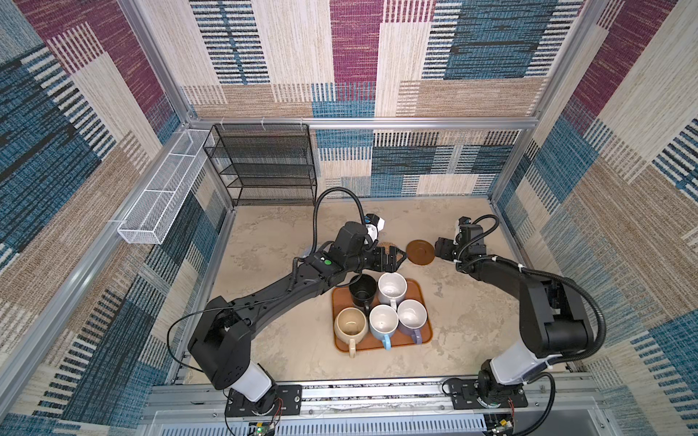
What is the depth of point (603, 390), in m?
0.75
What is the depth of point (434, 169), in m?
1.16
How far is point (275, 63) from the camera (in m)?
0.82
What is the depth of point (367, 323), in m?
0.79
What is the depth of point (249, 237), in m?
1.12
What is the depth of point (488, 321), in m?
0.89
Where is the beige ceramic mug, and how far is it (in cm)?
(351, 324), 86.6 cm
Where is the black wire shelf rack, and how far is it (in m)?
(259, 165), 1.115 m
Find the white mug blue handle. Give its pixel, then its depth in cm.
(384, 318), 83.3 cm
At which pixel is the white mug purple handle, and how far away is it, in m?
(412, 314), 0.866 m
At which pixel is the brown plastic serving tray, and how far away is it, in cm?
(368, 316), 78.8 cm
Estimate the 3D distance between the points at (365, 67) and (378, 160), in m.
0.36
